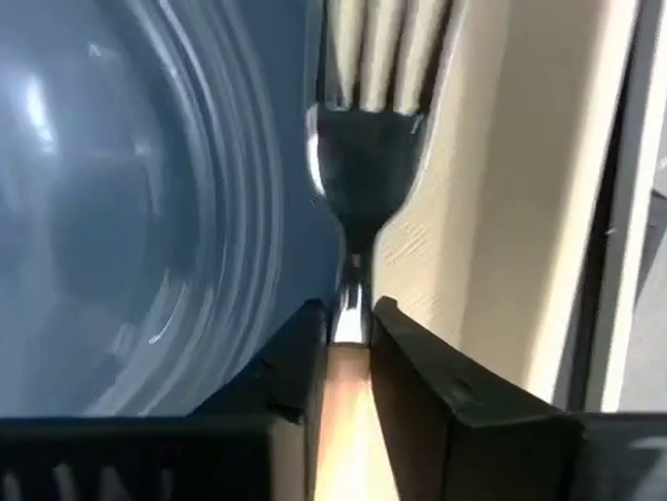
[request] Lining up with the fork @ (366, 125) — what's the left/right and up/down move for the gripper? Answer in a sentence.
[reply] Slide 0.1 centimeters right and 4.7 centimeters up.
